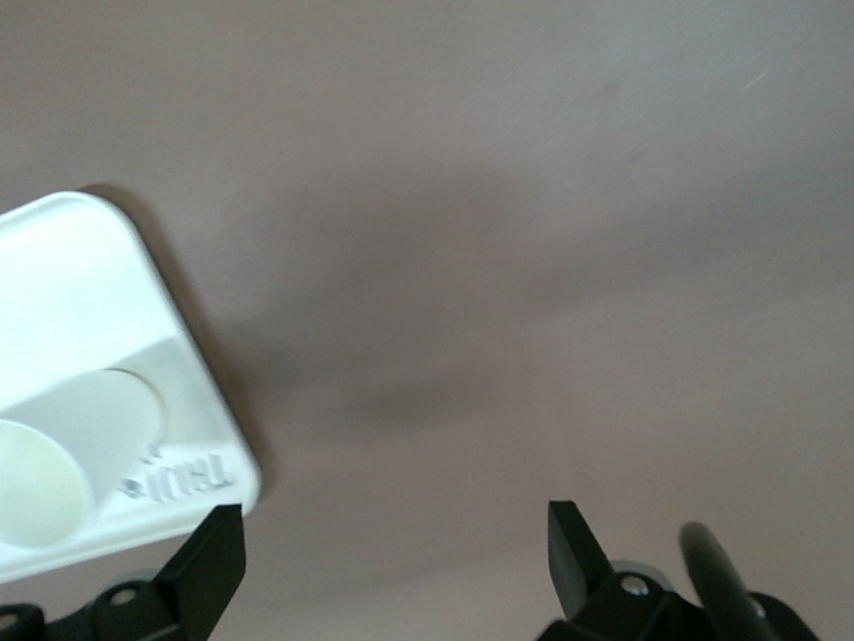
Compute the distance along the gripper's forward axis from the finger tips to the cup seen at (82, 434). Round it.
9 cm
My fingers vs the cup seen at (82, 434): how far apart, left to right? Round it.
16 cm to the left
